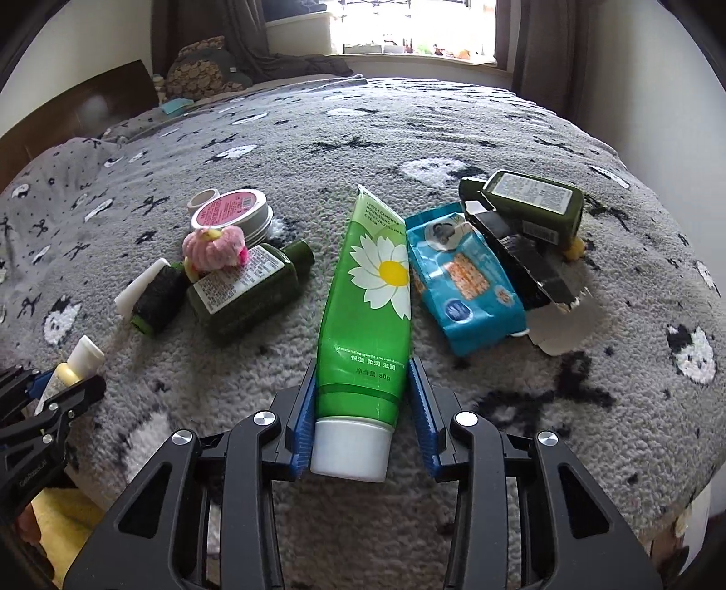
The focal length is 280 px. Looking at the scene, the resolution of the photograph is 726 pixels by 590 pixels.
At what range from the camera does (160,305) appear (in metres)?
0.15

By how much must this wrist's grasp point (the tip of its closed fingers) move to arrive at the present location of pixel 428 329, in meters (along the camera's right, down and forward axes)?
(0.033, -0.020, 0.014)

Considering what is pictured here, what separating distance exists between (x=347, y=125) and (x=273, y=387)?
0.41 metres

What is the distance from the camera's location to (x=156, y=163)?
1.409 feet

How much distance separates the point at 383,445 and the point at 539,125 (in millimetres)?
663

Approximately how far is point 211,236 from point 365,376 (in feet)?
0.33

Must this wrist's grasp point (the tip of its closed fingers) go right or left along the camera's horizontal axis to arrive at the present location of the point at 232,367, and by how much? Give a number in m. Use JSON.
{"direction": "left", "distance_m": 0.070}

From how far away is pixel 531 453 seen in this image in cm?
6.0

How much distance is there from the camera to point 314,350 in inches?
5.51

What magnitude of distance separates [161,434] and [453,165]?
347 millimetres

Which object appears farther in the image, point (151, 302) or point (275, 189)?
point (275, 189)

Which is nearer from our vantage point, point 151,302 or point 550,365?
point 550,365

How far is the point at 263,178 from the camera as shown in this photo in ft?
0.93

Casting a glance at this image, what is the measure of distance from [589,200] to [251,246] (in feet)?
1.22

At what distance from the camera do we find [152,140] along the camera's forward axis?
24.49 inches

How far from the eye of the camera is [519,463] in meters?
0.06

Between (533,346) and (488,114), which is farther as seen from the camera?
(488,114)

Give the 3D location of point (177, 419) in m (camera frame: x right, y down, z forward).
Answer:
(-0.096, 0.063, 0.112)

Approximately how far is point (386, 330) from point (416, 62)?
5.527 feet

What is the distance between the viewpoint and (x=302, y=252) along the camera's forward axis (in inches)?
6.75

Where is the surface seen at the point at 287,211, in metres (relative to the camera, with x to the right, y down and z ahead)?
(-0.065, -0.075, 0.229)

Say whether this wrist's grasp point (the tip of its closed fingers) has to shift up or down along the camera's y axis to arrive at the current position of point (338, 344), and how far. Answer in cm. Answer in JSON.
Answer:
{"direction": "up", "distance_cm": 1.9}

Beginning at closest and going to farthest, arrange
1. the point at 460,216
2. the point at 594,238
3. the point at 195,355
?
the point at 195,355
the point at 460,216
the point at 594,238

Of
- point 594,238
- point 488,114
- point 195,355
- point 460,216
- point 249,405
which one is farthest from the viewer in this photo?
point 488,114

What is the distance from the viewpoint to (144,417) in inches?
4.39

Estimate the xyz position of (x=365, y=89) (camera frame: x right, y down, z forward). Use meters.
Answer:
(0.009, -0.603, 0.643)

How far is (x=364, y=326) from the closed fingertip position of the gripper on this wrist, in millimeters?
28
